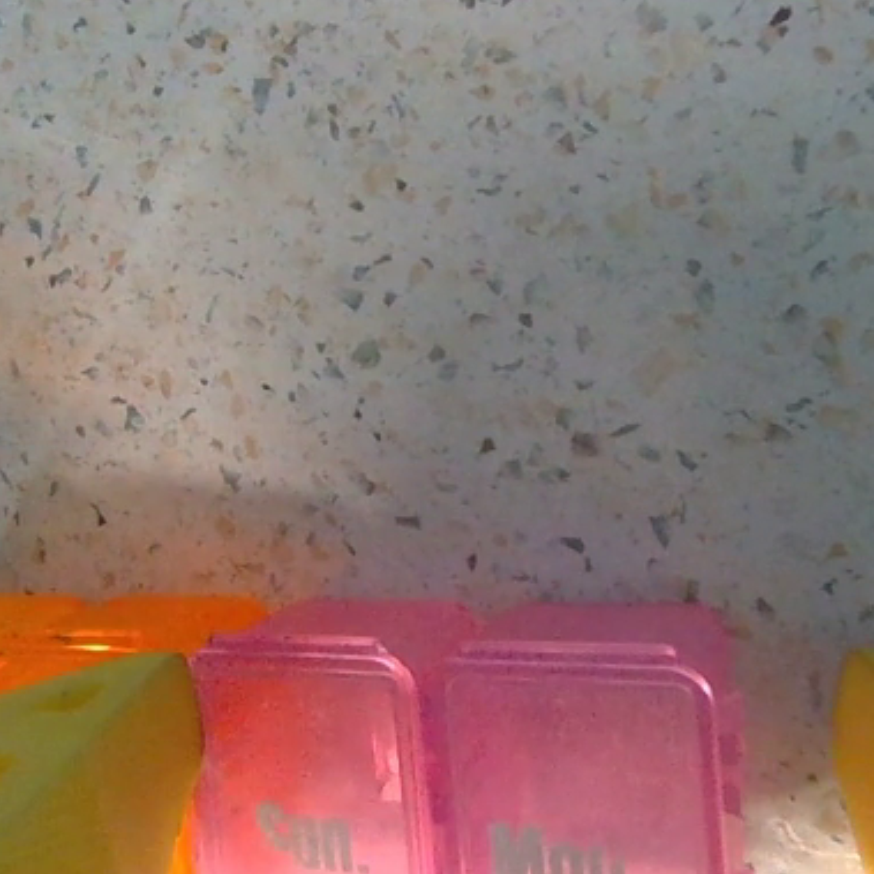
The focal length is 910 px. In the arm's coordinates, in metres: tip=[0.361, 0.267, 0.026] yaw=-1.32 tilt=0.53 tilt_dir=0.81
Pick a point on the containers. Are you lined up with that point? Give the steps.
Containers: pixel (462, 771)
Going straight down, the gripper lands at: (512, 697)
Error right in the image: about -0.002 m
Error up in the image: about -0.004 m
Image right, in the arm's axes = (cos(yaw), sin(yaw)) = (cos(-1.32), sin(-1.32)) = (0.248, -0.969)
Image up, in the arm's axes = (-sin(yaw), cos(yaw)) = (0.969, 0.248)
Move = error right * image right + error up * image up = -0.002 * (0.248, -0.969) + (-0.004) * (0.969, 0.248) = (-0.004, 0.001) m
New position = tip + move = (0.361, 0.267) + (-0.004, 0.001) = (0.357, 0.268) m
Distance to move = sqrt((-0.004)^2 + 0.001^2) = 0.004 m
Lined up (within 0.02 m)? 0.004 < 0.02, so yes
